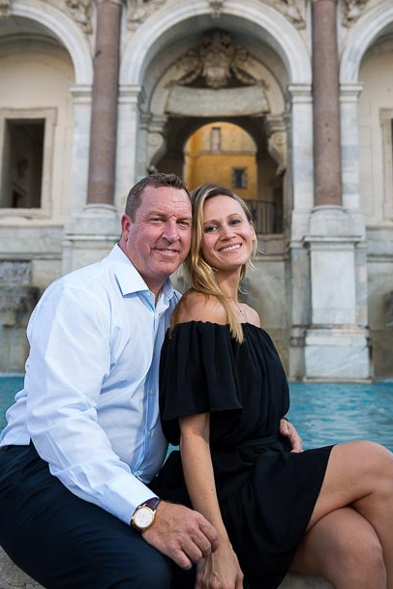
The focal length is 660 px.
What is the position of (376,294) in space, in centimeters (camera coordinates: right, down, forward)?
(387, -1, 1412)

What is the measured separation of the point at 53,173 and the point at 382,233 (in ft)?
24.9

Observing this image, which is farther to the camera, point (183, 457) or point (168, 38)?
point (168, 38)

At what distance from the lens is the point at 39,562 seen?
1707 mm

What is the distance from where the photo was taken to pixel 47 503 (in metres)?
1.77

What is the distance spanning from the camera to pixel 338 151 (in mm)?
12697

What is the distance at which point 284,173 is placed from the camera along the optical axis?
1512cm

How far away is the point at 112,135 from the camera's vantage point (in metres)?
13.1

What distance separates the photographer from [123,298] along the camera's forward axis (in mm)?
2012

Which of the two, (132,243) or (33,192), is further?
(33,192)

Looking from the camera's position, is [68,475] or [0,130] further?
[0,130]

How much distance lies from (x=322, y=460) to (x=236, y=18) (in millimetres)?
13326

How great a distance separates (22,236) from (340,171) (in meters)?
7.19

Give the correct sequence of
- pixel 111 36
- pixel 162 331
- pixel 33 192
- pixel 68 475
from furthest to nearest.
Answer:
1. pixel 33 192
2. pixel 111 36
3. pixel 162 331
4. pixel 68 475

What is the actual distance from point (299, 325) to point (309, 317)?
262mm

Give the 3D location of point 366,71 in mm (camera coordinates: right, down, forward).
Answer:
(3888, -5116, 14638)

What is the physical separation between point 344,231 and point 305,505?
36.0 feet

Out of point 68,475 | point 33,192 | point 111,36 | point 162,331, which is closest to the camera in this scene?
point 68,475

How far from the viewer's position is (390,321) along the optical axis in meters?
13.8

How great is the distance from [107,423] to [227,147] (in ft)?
106

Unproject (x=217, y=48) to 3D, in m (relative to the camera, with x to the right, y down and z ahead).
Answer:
(0.47, -5.61, 14.59)

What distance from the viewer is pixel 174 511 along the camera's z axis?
1663 mm

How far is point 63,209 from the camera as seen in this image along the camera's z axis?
1487cm
